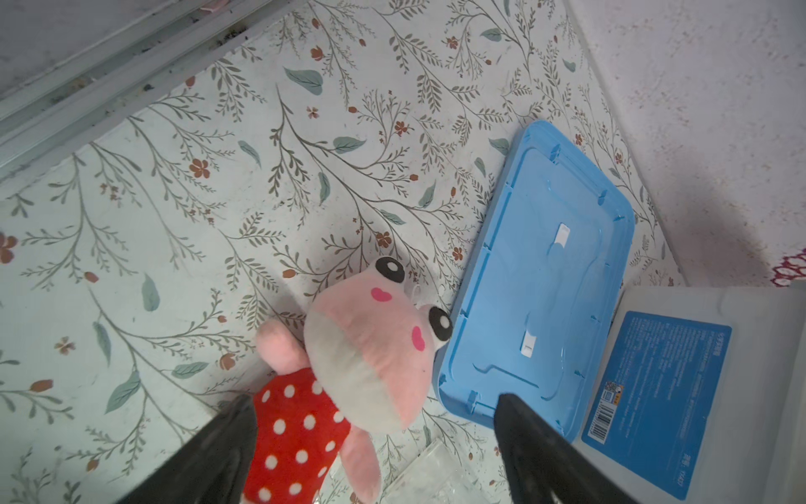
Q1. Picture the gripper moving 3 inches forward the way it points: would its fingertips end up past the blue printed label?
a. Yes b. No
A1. b

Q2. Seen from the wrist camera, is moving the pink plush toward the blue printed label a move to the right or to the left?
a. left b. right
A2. b

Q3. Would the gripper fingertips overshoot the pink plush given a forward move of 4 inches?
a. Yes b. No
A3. a

